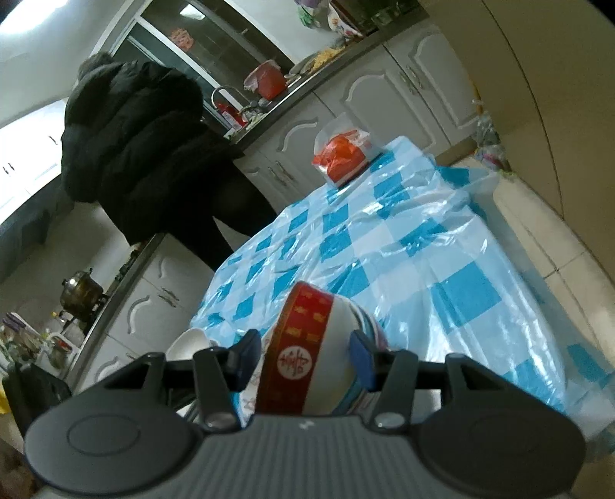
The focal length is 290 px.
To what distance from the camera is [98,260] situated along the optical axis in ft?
4.74

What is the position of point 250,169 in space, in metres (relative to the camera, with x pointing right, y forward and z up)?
(-0.267, 1.256, 0.459)

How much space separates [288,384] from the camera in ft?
0.39

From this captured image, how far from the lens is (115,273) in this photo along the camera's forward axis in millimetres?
1507

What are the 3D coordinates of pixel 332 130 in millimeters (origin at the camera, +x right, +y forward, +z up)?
(46, 478, 252)

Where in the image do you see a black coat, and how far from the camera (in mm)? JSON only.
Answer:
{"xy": [135, 142], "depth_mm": 700}

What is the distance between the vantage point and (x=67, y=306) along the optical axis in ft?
3.35

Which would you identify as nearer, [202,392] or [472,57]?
[202,392]

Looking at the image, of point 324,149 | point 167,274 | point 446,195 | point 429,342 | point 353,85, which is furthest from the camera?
point 167,274

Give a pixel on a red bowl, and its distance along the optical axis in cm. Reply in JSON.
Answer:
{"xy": [308, 319], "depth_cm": 12.7}

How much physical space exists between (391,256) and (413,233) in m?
0.03

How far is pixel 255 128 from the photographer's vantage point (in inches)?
43.74

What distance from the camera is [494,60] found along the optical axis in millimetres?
431

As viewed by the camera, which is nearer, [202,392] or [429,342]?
[202,392]

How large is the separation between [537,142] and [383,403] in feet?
2.63

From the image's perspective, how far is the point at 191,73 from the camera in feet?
4.66

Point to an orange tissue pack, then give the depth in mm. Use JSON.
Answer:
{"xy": [342, 157], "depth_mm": 476}

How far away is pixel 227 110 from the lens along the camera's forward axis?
1503 millimetres

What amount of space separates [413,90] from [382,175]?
2.748ft

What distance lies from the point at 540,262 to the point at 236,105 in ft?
5.70
